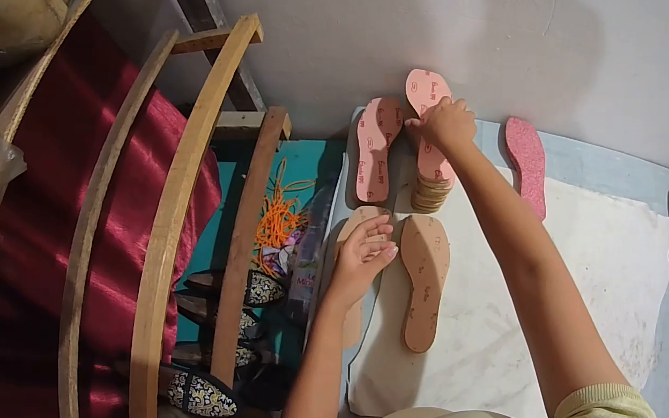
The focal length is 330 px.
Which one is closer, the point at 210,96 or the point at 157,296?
the point at 157,296

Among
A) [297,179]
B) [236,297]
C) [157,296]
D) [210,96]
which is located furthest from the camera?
[297,179]

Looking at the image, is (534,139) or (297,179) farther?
(297,179)

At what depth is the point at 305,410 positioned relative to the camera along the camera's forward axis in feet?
1.170

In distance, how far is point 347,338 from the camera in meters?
0.512

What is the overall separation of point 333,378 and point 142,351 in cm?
23.9

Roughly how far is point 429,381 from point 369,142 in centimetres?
45.7

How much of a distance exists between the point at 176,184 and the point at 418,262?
0.391 m

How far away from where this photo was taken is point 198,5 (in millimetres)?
444

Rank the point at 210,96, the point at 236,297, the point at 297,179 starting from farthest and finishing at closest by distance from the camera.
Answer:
the point at 297,179
the point at 236,297
the point at 210,96

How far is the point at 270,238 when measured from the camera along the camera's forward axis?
0.767 metres

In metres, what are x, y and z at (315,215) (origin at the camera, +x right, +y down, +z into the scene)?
(-0.042, 0.015, 0.731)

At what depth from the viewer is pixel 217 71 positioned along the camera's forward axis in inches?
16.10

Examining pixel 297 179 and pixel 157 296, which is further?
pixel 297 179

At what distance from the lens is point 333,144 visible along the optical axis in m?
0.829

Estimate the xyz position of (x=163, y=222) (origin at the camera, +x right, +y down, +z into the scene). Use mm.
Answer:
(-191, 13, 332)

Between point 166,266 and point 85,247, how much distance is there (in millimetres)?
168

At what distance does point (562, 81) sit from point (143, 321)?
76.8 centimetres

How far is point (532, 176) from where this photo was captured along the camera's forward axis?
576 mm

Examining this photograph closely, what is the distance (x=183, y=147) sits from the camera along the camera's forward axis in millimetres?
365

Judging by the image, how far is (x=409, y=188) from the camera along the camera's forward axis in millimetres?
623

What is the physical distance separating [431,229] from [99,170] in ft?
1.803

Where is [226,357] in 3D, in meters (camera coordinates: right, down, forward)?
(-0.193, 0.251, 0.508)
